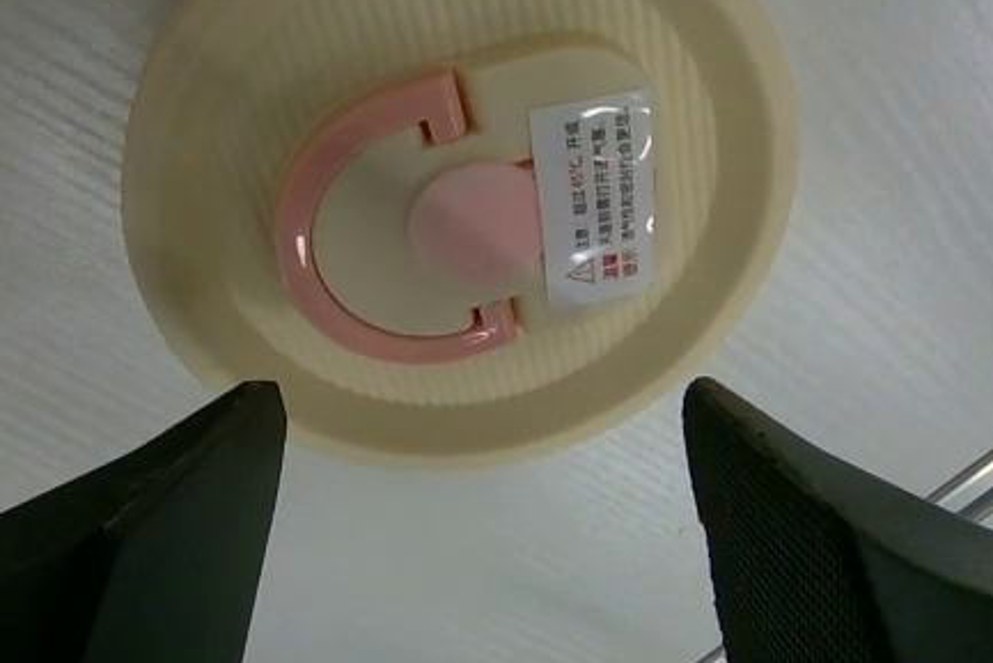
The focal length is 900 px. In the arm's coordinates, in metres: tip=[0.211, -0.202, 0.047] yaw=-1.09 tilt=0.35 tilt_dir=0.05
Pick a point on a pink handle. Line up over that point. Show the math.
Pink handle: at (429, 104)
Going straight down, the gripper lands at: (460, 332)
Offset right in the picture ≈ -0.004 m
Offset up in the picture ≈ 0.045 m
Picture right, in the arm's axes = (cos(yaw), sin(yaw)) = (cos(-1.09), sin(-1.09)) = (0.462, -0.887)
Picture up, in the arm's axes = (-sin(yaw), cos(yaw)) = (0.887, 0.462)
Move = offset right * picture right + offset up * picture up = -0.004 * (0.462, -0.887) + 0.045 * (0.887, 0.462) = (0.038, 0.024) m
Target = tip + move = (0.211, -0.202) + (0.038, 0.024) = (0.249, -0.178) m
Distance to move = sqrt(0.038^2 + 0.024^2) = 0.045 m
Lined up before moving (within 0.02 m)? 0.045 >= 0.02, so no
